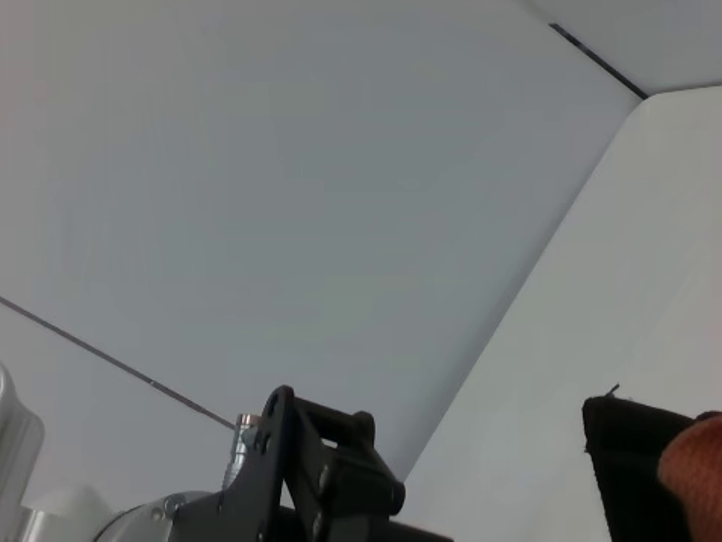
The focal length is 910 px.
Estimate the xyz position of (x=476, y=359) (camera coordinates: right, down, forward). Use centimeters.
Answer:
(9.6, 7.4, 76.8)

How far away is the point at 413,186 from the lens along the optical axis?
0.73 m

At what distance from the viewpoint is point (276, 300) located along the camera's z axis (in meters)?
0.72

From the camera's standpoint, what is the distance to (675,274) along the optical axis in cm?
58.5

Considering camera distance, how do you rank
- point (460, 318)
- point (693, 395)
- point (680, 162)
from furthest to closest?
point (460, 318), point (680, 162), point (693, 395)

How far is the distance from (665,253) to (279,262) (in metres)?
0.28

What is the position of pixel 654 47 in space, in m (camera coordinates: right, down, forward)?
(0.212, -0.162, 0.672)

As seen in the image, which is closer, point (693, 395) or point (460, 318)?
point (693, 395)

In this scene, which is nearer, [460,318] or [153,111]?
[153,111]

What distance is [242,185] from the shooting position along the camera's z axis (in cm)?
69.6

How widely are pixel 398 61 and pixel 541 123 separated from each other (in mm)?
131

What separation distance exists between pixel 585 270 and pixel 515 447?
0.467 feet

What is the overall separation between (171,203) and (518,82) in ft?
0.97

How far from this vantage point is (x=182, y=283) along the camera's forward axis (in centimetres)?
69.4

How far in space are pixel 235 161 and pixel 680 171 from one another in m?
0.32

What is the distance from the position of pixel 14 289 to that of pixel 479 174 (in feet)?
1.21

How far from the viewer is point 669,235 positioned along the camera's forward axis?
0.61 metres

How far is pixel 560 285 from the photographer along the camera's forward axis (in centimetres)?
69.3

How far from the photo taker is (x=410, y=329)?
0.75 metres

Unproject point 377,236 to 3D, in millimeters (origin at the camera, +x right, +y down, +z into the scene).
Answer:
(13, -27, 732)

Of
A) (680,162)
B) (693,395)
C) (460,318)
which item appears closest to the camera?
(693,395)

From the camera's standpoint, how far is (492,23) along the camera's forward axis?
0.73m
